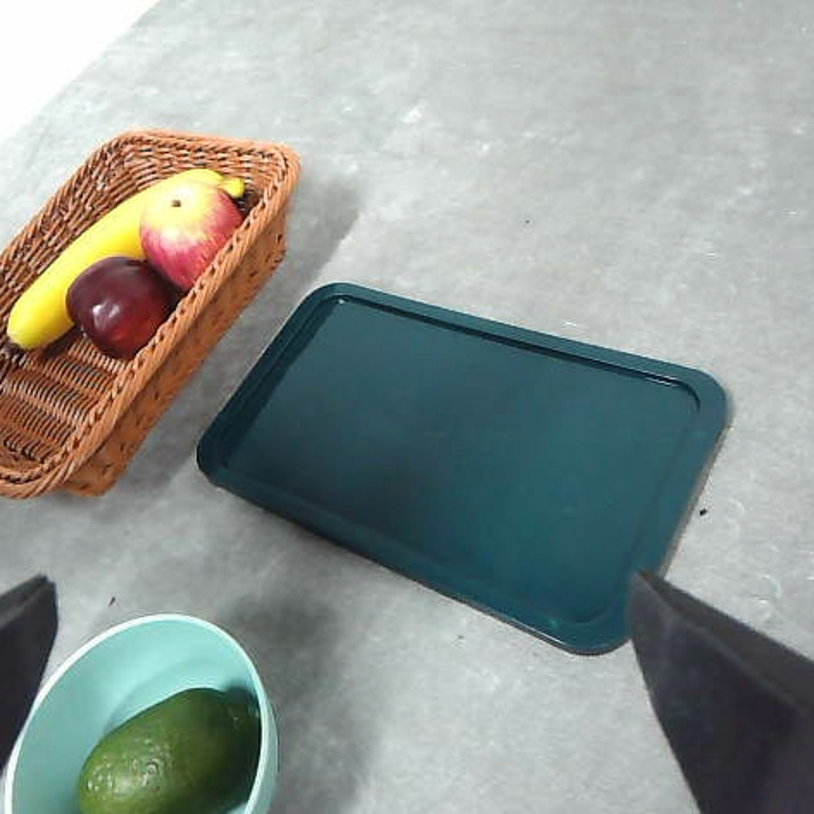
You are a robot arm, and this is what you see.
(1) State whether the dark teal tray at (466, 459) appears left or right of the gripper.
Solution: right
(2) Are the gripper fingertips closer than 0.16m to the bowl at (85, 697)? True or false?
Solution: false
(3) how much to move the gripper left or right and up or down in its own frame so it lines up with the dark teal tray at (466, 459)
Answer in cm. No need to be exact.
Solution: right 7cm; down 11cm
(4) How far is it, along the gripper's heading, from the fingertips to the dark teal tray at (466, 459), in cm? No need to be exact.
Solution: about 28cm
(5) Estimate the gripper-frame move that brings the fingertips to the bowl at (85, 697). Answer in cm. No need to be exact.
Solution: left 12cm; down 18cm; forward 19cm
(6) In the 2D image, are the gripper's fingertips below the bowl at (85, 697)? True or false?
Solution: false
